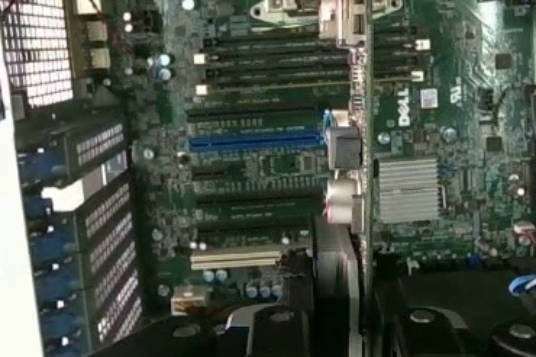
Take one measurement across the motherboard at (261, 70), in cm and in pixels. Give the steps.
True size: about 29.8 cm
Endpoints: (96, 79), (530, 58)
Size in pixels = sqrt((530 - 96)^2 + (79 - 58)^2) = 435 px
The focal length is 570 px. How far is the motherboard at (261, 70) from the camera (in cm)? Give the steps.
Distance = focal length * true size / size in pixels = 570 * 29.8 / 435 = 39.0 cm
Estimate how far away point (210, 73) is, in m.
0.382
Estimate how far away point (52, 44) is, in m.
0.331
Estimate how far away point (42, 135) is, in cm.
28.1
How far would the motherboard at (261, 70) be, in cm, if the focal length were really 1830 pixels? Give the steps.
Distance = focal length * true size / size in pixels = 1830 * 29.8 / 435 = 125.4 cm
